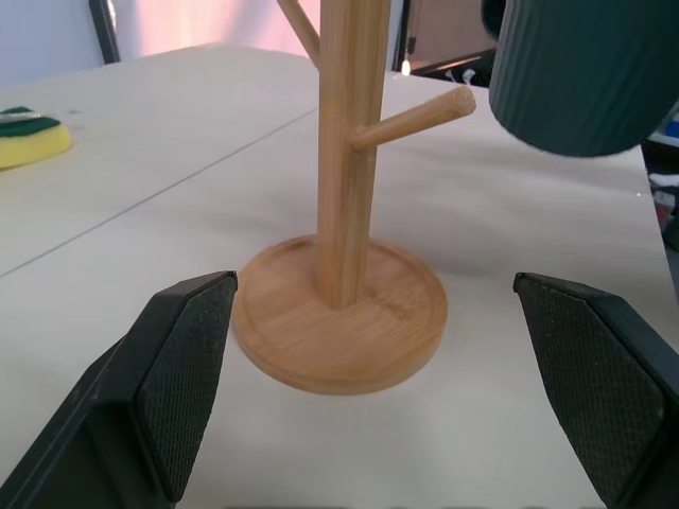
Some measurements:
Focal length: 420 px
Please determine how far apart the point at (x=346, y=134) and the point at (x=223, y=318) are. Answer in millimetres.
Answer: Approximately 106 mm.
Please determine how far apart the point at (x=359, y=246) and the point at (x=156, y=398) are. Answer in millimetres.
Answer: Approximately 159 mm.
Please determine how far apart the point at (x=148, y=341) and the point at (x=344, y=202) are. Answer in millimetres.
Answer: Approximately 137 mm.
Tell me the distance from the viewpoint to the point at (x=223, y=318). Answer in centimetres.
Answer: Approximately 9.3 cm.
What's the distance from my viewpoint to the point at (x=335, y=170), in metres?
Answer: Approximately 0.184 m.
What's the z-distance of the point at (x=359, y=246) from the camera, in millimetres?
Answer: Approximately 214 mm.
